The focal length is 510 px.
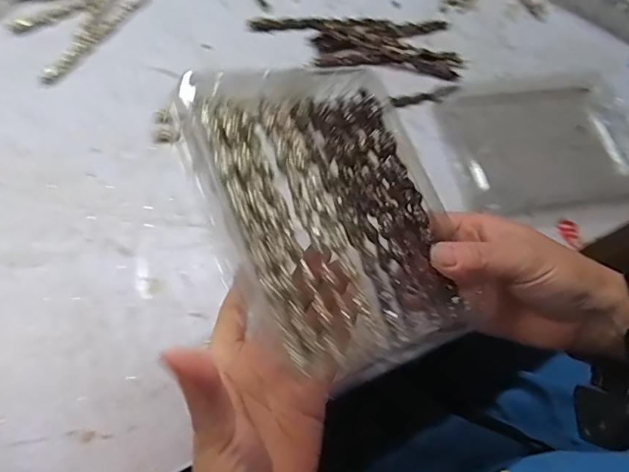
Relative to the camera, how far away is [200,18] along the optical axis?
542 mm

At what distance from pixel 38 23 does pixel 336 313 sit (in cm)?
46.2

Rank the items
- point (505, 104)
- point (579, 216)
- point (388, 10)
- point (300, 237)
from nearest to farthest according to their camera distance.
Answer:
point (300, 237)
point (579, 216)
point (505, 104)
point (388, 10)

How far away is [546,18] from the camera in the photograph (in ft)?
1.995

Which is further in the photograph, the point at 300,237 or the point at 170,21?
the point at 170,21

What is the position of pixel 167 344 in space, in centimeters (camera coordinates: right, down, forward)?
(-10.9, 8.0, 36.8)

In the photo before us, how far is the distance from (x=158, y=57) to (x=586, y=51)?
47.0cm

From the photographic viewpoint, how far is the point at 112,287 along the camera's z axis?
0.390m

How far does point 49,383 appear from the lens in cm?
34.9

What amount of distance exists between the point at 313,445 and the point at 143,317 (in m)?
0.174

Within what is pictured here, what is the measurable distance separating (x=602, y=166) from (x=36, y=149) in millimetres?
525

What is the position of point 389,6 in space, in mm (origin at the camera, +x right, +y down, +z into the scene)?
(86, -264, 585)

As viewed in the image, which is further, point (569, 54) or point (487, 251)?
point (569, 54)

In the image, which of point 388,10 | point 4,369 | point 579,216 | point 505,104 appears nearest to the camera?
point 4,369

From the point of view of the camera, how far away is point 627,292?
0.306m

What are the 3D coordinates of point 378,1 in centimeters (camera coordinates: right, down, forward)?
(7.3, -27.0, 58.5)

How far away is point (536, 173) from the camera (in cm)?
49.0

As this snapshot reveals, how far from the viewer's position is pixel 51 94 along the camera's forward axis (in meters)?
0.473

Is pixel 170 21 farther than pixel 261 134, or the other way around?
pixel 170 21

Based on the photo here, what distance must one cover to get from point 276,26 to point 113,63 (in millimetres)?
176

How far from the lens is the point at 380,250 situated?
296 mm

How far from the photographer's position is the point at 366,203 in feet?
1.002
